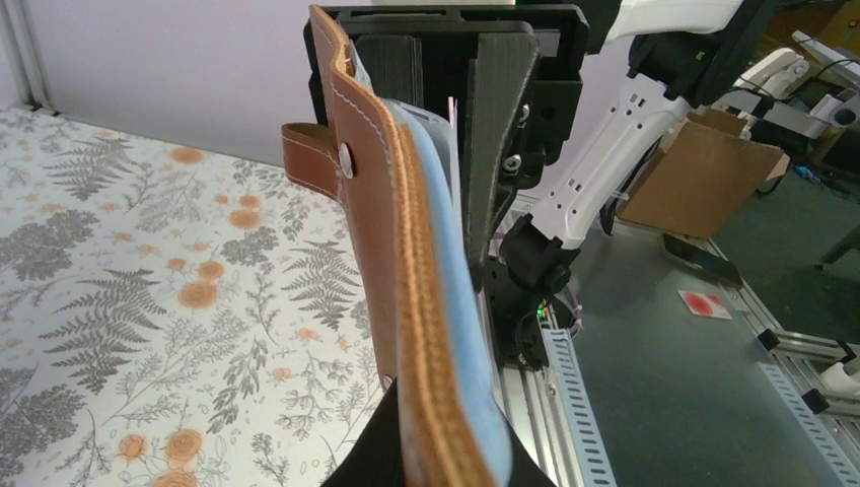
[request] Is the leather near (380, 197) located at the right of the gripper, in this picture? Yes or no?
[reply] no
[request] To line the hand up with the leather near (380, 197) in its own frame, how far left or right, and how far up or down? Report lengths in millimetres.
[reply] left: 13 millimetres, up: 40 millimetres
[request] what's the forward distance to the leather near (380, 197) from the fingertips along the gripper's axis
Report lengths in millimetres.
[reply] around 20 millimetres
